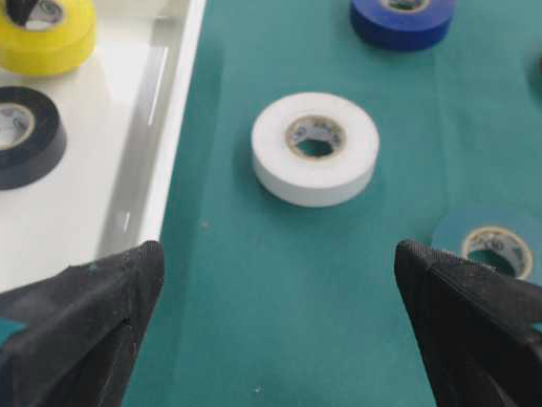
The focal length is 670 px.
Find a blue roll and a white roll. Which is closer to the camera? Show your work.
Blue roll: at (396, 16), depth ≈ 46.5 cm
White roll: at (300, 178), depth ≈ 38.2 cm
Compare the depths: 38.2 < 46.5
Closer to the camera: white roll
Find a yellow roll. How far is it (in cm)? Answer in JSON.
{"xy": [56, 49], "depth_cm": 41.4}
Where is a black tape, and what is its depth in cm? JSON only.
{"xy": [14, 166], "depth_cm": 37.8}
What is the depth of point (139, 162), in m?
0.408
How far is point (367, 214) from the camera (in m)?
0.391
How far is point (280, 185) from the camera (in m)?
0.386
